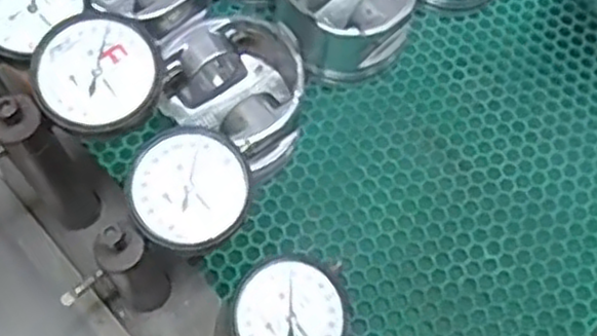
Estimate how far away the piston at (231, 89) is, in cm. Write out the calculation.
Edge pixels: (256, 17), (256, 182)
Physical size ≈ 11.6 cm
Size in pixels = 182 - 17 = 165 px
Focal length ≈ 750 px
Depth = focal length * physical size / size in pixels = 750 * 11.6 / 165 = 52.7 cm
